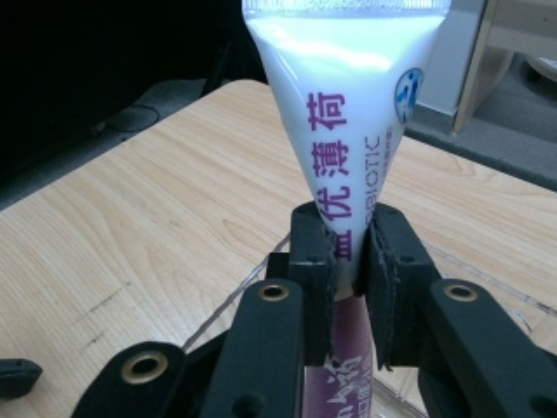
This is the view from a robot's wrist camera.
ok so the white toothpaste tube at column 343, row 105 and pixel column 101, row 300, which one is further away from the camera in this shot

Pixel column 101, row 300.

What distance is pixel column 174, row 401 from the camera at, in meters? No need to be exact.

~0.05 m.

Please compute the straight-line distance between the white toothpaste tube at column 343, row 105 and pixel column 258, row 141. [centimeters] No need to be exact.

~30 cm.

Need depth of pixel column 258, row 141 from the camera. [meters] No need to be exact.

~0.37 m.

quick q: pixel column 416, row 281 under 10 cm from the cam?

Yes.

